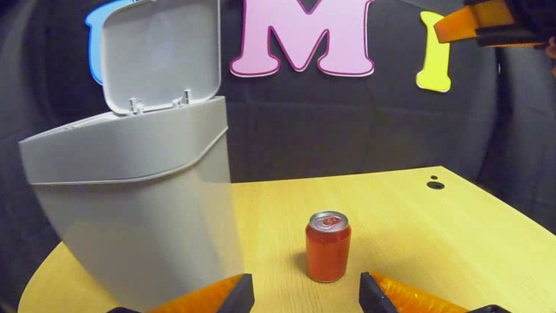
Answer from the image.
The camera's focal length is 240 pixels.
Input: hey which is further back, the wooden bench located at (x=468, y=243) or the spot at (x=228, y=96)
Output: The spot at (x=228, y=96).
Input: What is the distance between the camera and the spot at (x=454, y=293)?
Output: 23 cm.
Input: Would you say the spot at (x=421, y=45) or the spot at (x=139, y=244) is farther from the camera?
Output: The spot at (x=421, y=45).
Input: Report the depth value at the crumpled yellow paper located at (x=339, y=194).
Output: Can't see any crumpled yellow paper.
